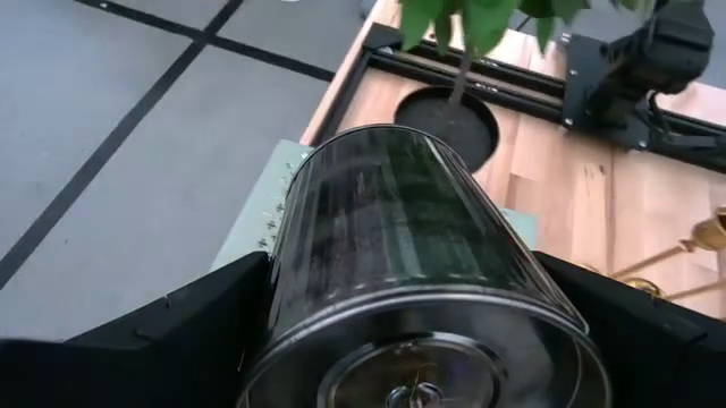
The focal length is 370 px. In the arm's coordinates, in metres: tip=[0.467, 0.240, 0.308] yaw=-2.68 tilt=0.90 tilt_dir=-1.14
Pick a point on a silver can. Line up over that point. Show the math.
Silver can: pixel (396, 261)
Where the gripper would land: (399, 271)
Gap right in the picture ~ -0.005 m
Gap up in the picture ~ -0.013 m (as if seen from straight overhead; perspective puts the point's pixel above the landing spot)
Picture right, in the arm's axes = (cos(yaw), sin(yaw)) = (cos(-2.68), sin(-2.68)) = (-0.895, -0.445)
Picture up, in the arm's axes = (-sin(yaw), cos(yaw)) = (0.445, -0.895)
Move = gap right * picture right + gap up * picture up = -0.005 * (-0.895, -0.445) + (-0.013) * (0.445, -0.895) = (-0.001, 0.014) m
Goal = tip + move = (0.467, 0.240) + (-0.001, 0.014) = (0.466, 0.254) m
Length of the move = sqrt((-0.001)**2 + 0.014**2) = 0.014 m
Already lined up (within 0.02 m)? 0.014 < 0.02, so yes
